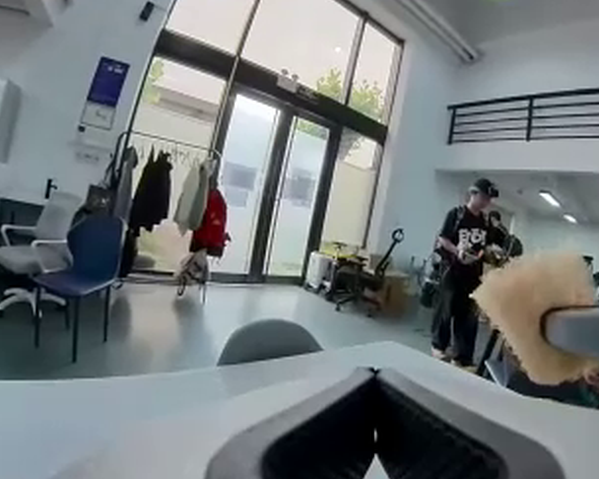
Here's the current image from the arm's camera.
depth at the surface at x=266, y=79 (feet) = 11.7
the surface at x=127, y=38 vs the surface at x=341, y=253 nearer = surface at x=127, y=38
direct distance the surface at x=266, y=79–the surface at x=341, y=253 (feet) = 8.1
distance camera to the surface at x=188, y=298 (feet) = 10.2
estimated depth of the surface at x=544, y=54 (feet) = 9.5
